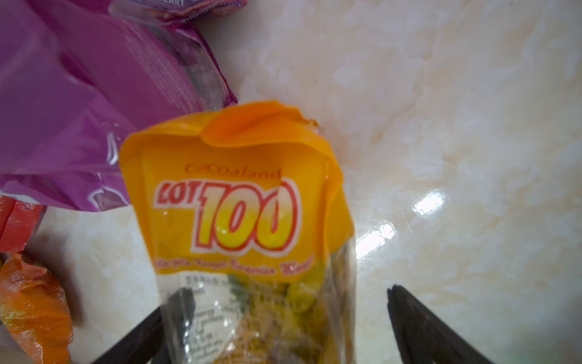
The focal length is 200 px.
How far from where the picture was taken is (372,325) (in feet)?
0.64

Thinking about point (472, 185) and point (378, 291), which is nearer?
point (472, 185)

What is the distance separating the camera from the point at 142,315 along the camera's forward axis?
0.26 metres

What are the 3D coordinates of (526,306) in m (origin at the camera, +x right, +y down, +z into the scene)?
(0.192, 0.093, 0.164)

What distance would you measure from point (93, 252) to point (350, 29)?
0.37 meters

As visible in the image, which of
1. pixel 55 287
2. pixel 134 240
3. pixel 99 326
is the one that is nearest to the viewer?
pixel 134 240

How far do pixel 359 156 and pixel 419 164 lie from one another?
46 mm

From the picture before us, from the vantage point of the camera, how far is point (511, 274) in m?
0.16

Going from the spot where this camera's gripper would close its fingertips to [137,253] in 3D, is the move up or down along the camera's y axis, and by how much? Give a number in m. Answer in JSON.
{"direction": "down", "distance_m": 0.029}

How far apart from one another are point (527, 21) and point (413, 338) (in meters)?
0.20

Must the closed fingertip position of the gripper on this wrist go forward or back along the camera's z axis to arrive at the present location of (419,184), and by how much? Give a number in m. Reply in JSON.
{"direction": "forward", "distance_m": 0.069}

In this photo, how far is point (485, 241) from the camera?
16.1 cm

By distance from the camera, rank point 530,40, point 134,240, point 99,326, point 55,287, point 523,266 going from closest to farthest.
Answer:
point 530,40 → point 523,266 → point 134,240 → point 55,287 → point 99,326

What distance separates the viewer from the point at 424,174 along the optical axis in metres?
0.16

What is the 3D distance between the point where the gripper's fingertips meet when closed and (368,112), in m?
0.14

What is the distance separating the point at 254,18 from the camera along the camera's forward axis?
0.544 feet

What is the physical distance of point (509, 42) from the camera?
136 mm

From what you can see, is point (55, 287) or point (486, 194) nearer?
point (486, 194)

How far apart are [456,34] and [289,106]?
0.409 ft

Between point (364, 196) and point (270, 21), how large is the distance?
15.5 cm

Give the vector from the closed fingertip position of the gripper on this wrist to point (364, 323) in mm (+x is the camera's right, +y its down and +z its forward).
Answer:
(74, 77, 103)

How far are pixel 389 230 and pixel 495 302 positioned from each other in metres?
0.10

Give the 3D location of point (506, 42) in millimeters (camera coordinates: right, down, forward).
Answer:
(146, -89, 136)

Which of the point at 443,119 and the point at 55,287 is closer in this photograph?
the point at 443,119

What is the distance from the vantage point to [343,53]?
157 millimetres

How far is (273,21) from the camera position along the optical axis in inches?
6.42

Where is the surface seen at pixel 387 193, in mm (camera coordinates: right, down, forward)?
(82, 8, 170)
